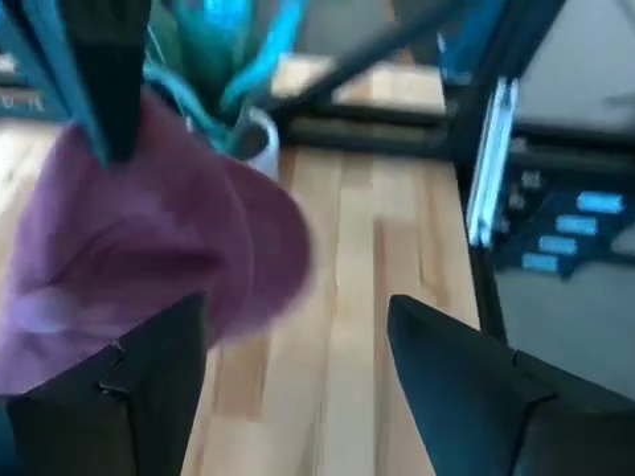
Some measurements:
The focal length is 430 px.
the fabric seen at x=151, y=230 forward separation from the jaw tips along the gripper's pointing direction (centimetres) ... 5.5
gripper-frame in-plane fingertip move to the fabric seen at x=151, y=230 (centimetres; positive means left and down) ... [5.5, -0.5]
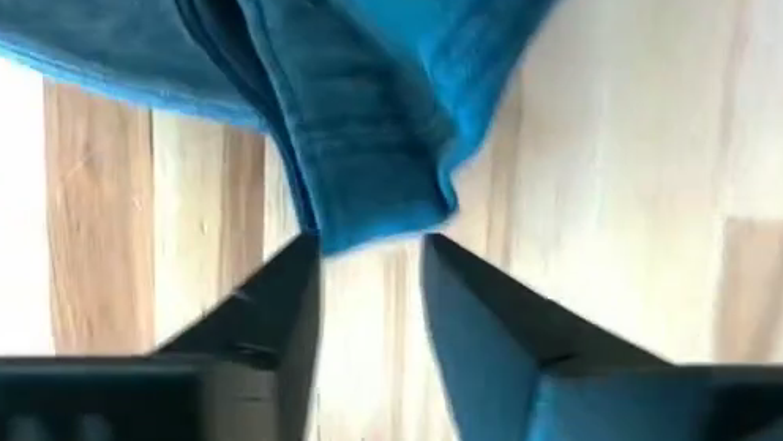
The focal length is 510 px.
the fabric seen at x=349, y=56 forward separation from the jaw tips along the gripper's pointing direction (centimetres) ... 4.8
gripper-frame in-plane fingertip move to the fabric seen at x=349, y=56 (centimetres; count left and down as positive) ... [0.7, -3.7]
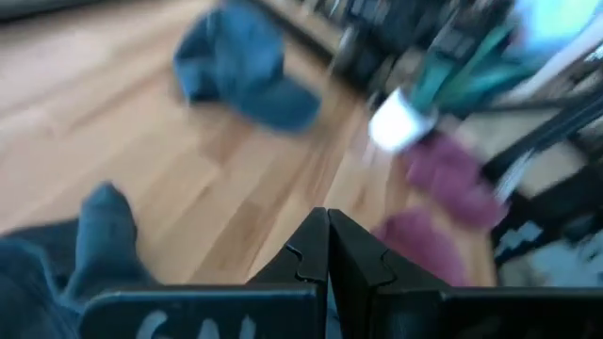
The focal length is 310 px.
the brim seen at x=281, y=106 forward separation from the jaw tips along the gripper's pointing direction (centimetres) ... 34.7
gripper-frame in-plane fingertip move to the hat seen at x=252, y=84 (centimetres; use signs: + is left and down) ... [8.2, -2.6]
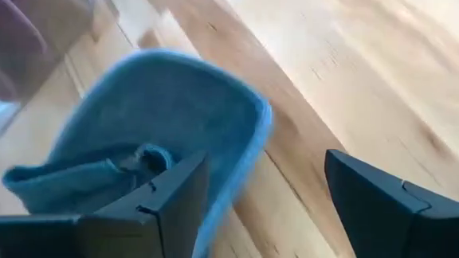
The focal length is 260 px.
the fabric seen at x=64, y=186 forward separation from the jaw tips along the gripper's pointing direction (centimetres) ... 6.5
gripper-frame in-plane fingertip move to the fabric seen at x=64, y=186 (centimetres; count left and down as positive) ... [14.8, 6.2]
